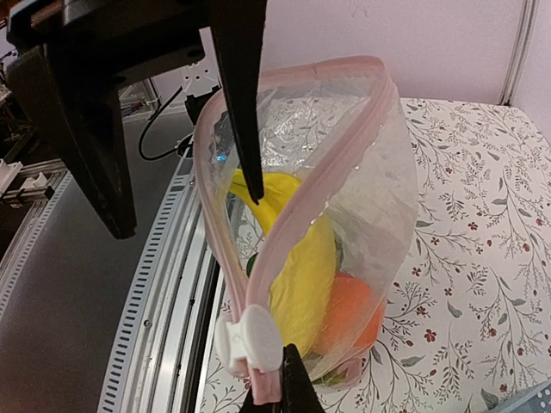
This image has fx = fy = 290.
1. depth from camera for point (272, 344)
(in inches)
3.1 in
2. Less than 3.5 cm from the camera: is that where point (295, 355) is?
no
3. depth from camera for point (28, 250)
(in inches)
19.6 in
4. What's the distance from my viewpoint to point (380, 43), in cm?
60.7 cm
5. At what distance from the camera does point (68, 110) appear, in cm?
7.9 cm
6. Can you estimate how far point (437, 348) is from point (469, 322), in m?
0.059 m
